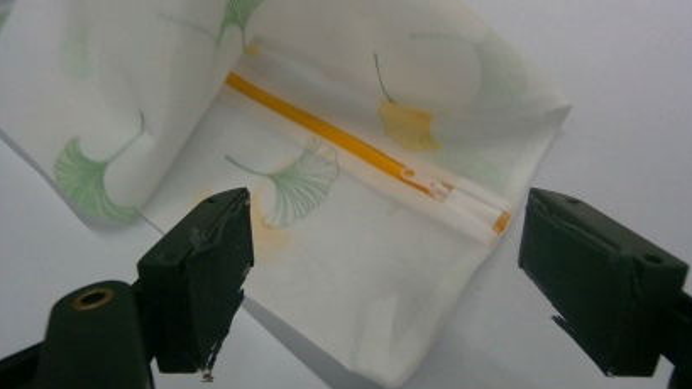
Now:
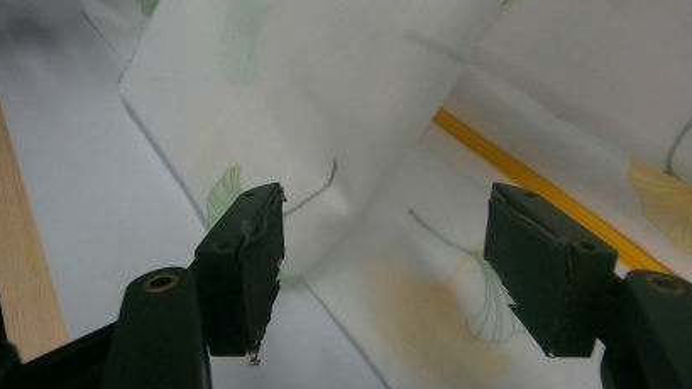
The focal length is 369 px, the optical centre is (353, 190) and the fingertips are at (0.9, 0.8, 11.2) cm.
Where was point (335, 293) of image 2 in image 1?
[168, 220]
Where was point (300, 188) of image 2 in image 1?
[121, 138]
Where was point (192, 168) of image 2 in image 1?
[39, 147]
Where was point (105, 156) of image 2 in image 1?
out of view
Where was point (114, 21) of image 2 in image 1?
out of view
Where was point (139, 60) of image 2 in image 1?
out of view
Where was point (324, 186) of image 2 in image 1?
[138, 134]
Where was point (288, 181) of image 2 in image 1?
[116, 139]
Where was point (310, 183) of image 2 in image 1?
[128, 133]
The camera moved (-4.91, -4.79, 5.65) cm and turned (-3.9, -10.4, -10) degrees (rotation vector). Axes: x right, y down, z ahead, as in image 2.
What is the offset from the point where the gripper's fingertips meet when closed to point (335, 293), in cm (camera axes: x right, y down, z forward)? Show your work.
Match in image 1: (168, 220)
Lens distortion: small
Corrected for the turn = (168, 220) rotated by (3.9, 10.4, 10) degrees = (245, 169)
Shift in y = 169 − 293 = -124 px
Pixels from centre = 169 − 190 = -21 px
Depth = (focal length × move down − pixels from centre × move ahead) ÷ shift = (369 × (-4.79) − (-21) × 5.65) ÷ (-124) = (-1767.51 − (-118.65)) ÷ (-124) = -1648.86 ÷ (-124) = 13.3 cm
Right of the camera = (x − centre x) × depth ÷ focal length = (335 − 353) × 13.3 ÷ 369 = -0.6 cm
Down from the camera = (y − centre y) × depth ÷ focal length = (293 − 190) × 13.3 ÷ 369 = 3.7 cm
Offset = (right, down, depth) − fingertips = (-0.6, 3.7, 13.3) − (0.9, 0.8, 11.2) = (-1.5, 2.9, 2.1) cm
Between the fingers? no
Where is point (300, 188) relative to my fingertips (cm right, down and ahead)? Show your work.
Match in image 1: (121, 138)
Lens distortion: small
Corrected for the turn = (121, 138) rotated by (3.9, 10.4, 10) degrees = (216, 87)
Shift in y = 87 − 188 = -101 px
Pixels from centre = 87 − 190 = -103 px
Depth = (focal length × move down − pixels from centre × move ahead) ÷ shift = (369 × (-4.79) − (-103) × 5.65) ÷ (-101) = (-1767.51 − (-581.95)) ÷ (-101) = -1185.56 ÷ (-101) = 11.7 cm
Right of the camera = (x − centre x) × depth ÷ focal length = (300 − 353) × 11.7 ÷ 369 = -1.7 cm
Down from the camera = (y − centre y) × depth ÷ focal length = (188 − 190) × 11.7 ÷ 369 = -0.1 cm
Offset = (right, down, depth) − fingertips = (-1.7, -0.1, 11.7) − (0.9, 0.8, 11.2) = (-2.6, -0.9, 0.5) cm
Between the fingers? maybe
